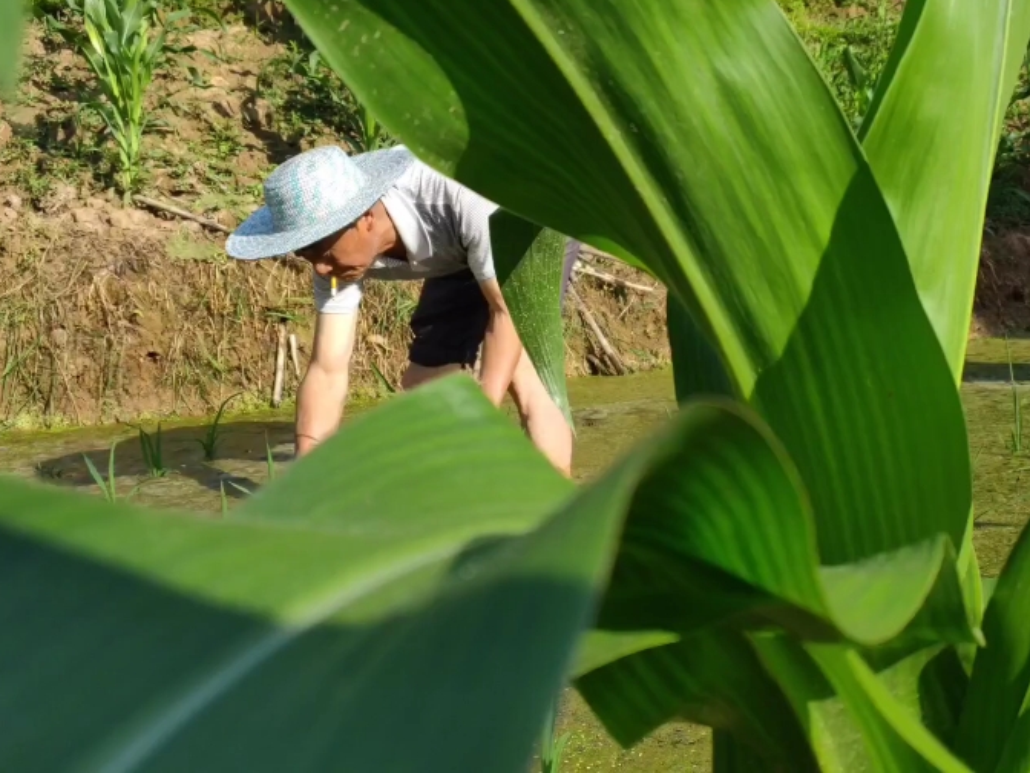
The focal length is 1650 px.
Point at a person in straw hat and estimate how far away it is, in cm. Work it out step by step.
Pixel: (399, 246)
Endpoints: (279, 166), (570, 456)
Size in the image = √((570 - 279)² + (456 - 166)²) = 411 px
True size ≈ 76.0 cm
Distance = focal length · true size / size in the image = 1650 · 76.0 / 411 = 305.1 cm
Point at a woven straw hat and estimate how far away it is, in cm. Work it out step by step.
Pixel: (316, 200)
Endpoints: (226, 249), (408, 148)
Size in the image = √((408 - 226)² + (249 - 148)²) = 208 px
True size ≈ 36.6 cm
Distance = focal length · true size / size in the image = 1650 · 36.6 / 208 = 290.3 cm
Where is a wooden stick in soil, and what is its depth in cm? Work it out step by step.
Pixel: (180, 213)
Endpoints: (132, 197), (232, 230)
Size in the image = √((232 - 132)² + (230 - 197)²) = 105 px
True size ≈ 28.4 cm
Distance = focal length · true size / size in the image = 1650 · 28.4 / 105 = 446.3 cm
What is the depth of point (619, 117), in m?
1.353
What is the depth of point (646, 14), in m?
1.341
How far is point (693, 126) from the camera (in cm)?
135.3
